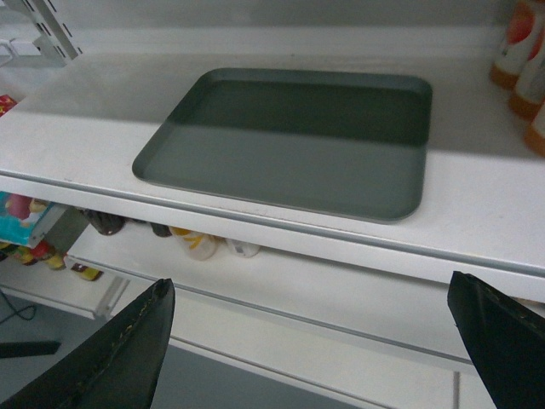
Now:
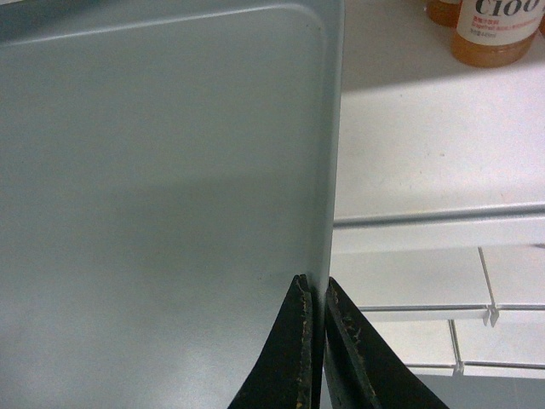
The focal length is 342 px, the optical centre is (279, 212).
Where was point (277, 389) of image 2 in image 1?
on the gripper
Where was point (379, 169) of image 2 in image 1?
[447, 215]
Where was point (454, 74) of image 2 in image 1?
[522, 158]
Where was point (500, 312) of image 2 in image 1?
hidden
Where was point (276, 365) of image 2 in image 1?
on the gripper
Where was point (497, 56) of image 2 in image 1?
out of view
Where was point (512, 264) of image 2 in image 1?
hidden
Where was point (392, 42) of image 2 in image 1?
[475, 119]
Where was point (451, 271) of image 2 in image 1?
hidden
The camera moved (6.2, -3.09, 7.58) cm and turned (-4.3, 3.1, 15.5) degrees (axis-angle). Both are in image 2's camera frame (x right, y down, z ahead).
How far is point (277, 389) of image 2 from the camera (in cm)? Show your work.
Same point in image 1: it moves with the camera, so can't triangulate
Depth: about 6.1 cm
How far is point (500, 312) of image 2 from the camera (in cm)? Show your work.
Same point in image 1: hidden, so can't triangulate
Depth: about 47.5 cm
